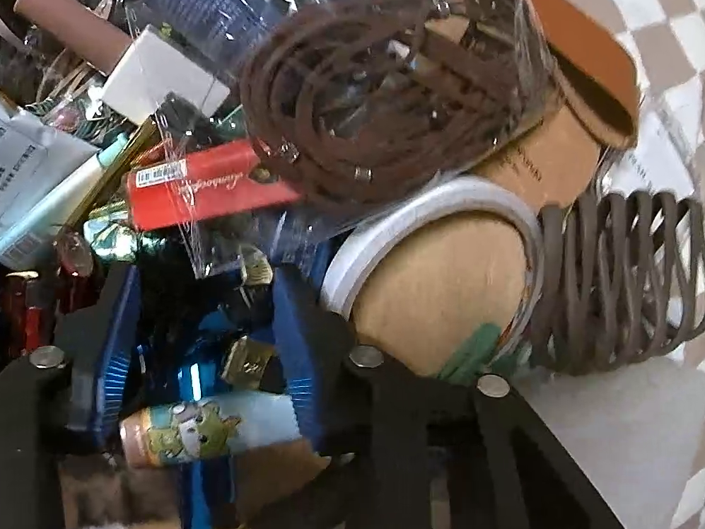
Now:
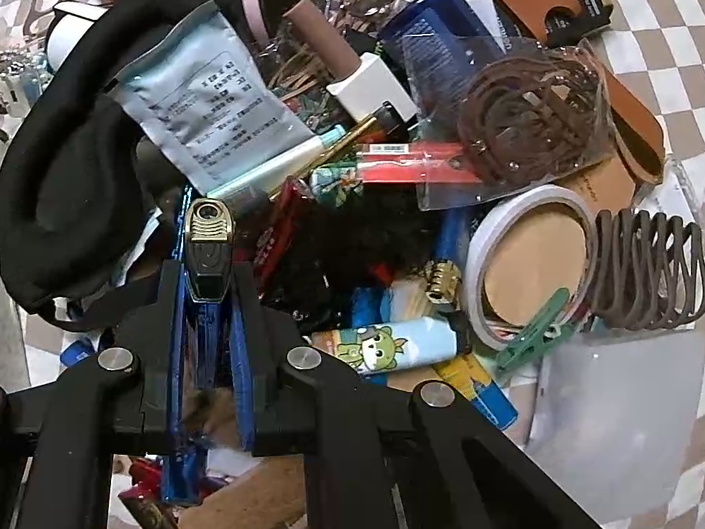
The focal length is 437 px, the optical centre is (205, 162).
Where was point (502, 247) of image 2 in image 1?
[374, 288]
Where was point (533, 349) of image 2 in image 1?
hidden
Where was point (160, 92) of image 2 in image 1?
out of view
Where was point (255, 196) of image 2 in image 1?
[42, 241]
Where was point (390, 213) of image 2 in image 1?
[183, 260]
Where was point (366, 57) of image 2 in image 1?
[142, 33]
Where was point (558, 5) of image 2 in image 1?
out of view
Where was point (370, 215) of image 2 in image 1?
[157, 265]
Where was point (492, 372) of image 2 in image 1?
hidden
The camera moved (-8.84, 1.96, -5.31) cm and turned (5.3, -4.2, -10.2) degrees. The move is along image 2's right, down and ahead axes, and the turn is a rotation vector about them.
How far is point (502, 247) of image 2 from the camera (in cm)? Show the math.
Same point in image 1: (374, 288)
Lens distortion: too large to triangulate
Estimated depth ≈ 17.3 cm
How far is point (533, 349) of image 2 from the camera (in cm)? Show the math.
Same point in image 1: hidden, so can't triangulate
Estimated depth ≈ 16.0 cm
